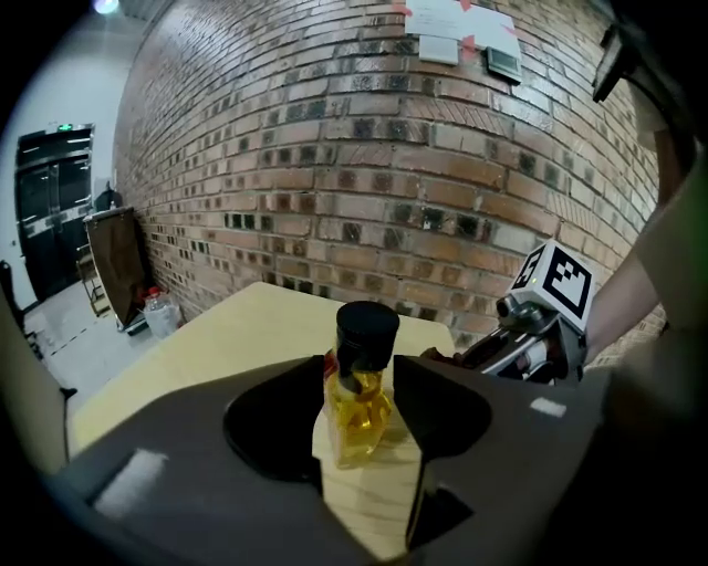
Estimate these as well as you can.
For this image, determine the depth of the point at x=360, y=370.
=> 8.2 cm
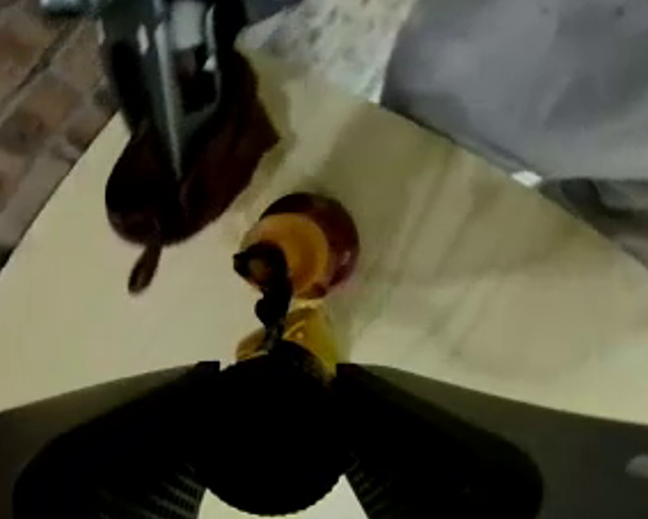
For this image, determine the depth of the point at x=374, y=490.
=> 9.2 cm
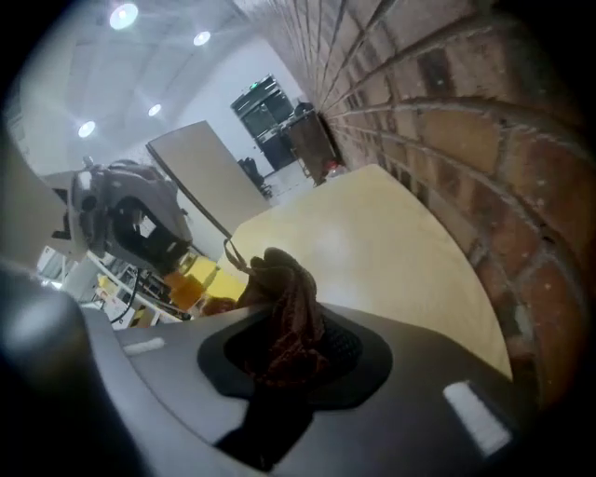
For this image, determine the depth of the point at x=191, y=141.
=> 125.6 cm
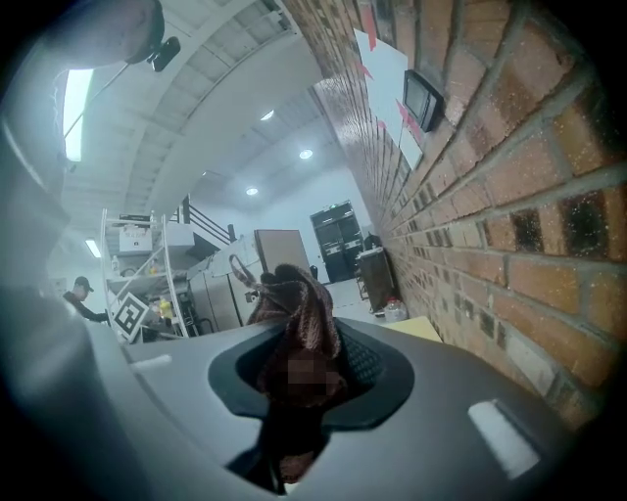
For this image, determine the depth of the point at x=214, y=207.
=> 475.3 cm
